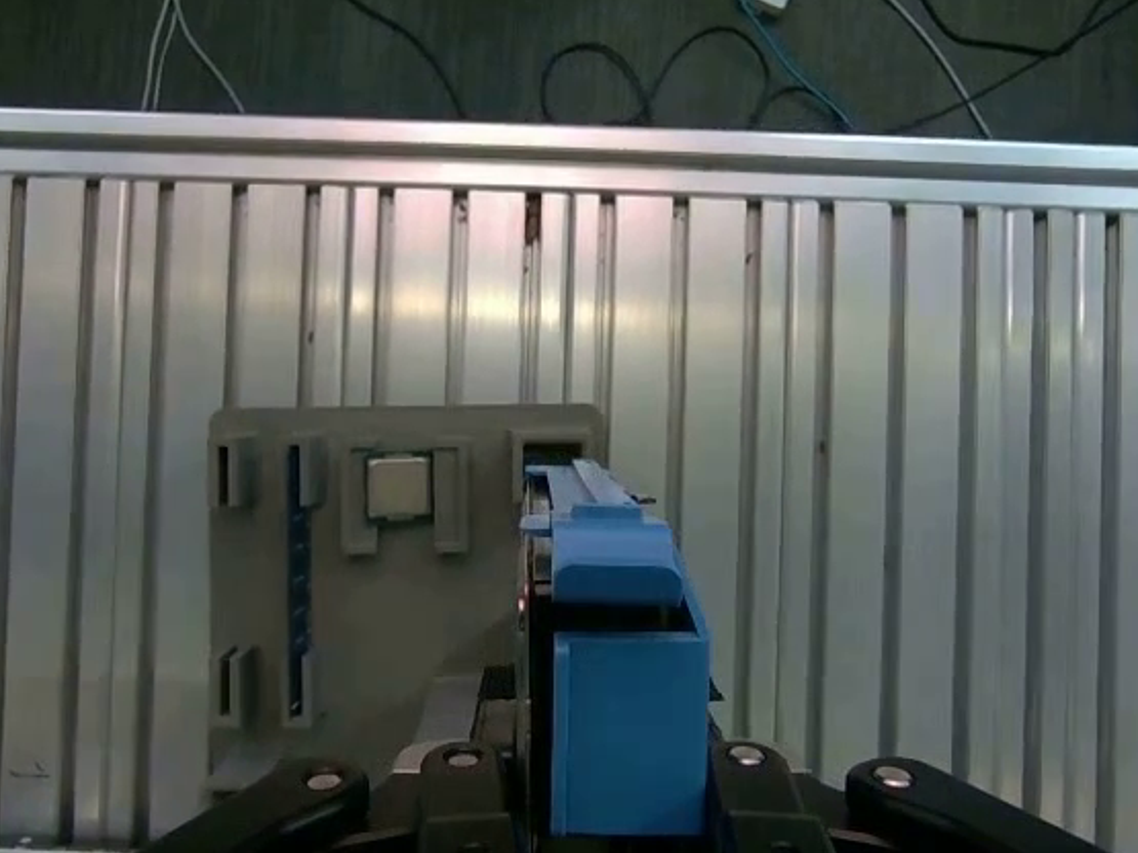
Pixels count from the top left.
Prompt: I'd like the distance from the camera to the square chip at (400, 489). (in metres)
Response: Close to 0.419 metres.

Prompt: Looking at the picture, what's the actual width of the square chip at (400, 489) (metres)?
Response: 0.033 metres, roughly.

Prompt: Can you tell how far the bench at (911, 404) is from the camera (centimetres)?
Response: Depth: 44.1 centimetres.

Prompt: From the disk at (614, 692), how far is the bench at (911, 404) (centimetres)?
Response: My estimate is 38.4 centimetres.

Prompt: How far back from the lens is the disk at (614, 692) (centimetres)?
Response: Depth: 11.0 centimetres.

